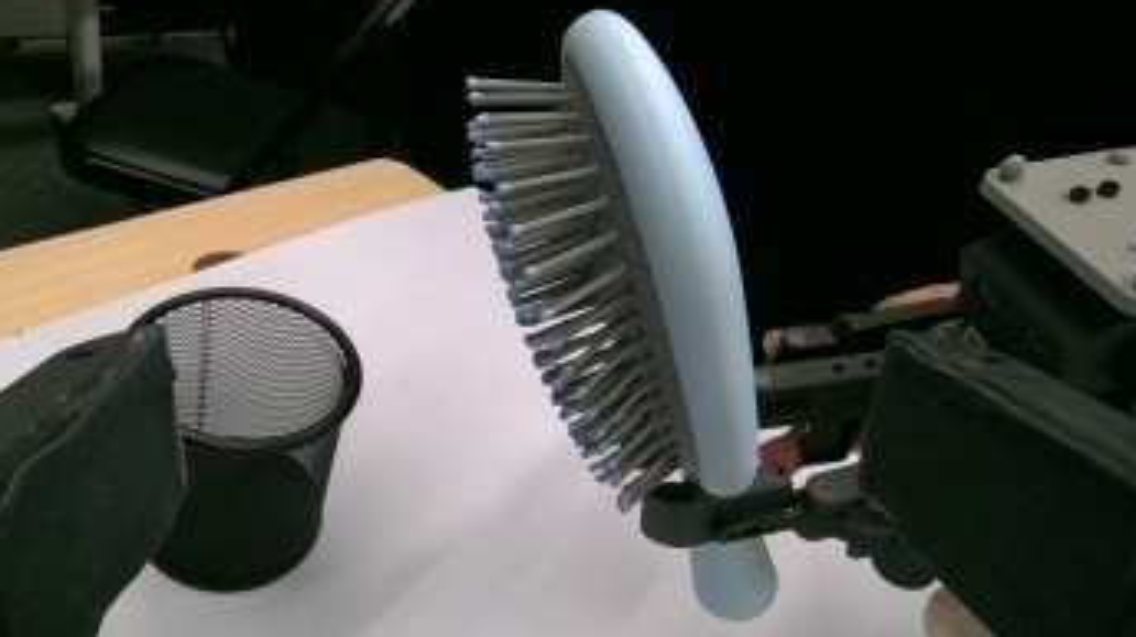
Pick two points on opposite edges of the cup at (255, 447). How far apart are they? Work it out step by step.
Physical size ≈ 12.7 cm
Edge pixels: (245, 289), (265, 582)
Apparent size = √((265 - 245)² + (582 - 289)²) = 294 px
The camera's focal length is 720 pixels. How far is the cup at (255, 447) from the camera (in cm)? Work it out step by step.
Distance = focal length × physical size / apparent size = 720 × 12.7 / 294 = 31.1 cm
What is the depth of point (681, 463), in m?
0.159
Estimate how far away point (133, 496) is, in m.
0.081
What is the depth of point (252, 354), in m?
0.325
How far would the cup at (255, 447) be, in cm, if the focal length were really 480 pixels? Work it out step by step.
Distance = focal length × physical size / apparent size = 480 × 12.7 / 294 = 20.7 cm
